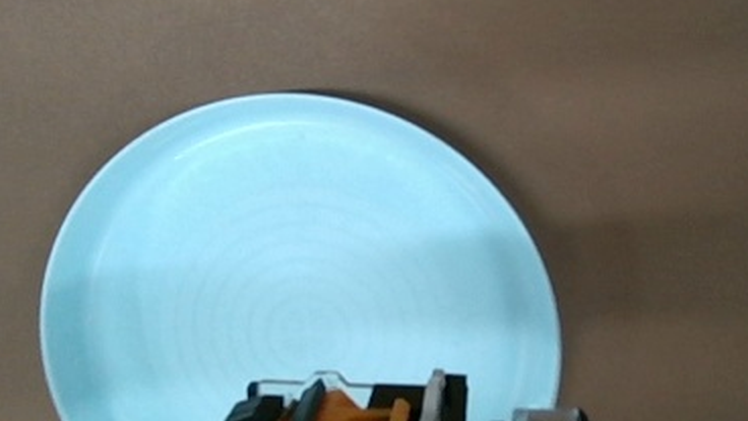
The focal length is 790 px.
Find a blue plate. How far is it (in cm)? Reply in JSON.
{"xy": [273, 234], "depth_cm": 27.3}
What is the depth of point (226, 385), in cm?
28.8
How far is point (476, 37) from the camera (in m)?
0.26
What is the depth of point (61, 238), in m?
0.26
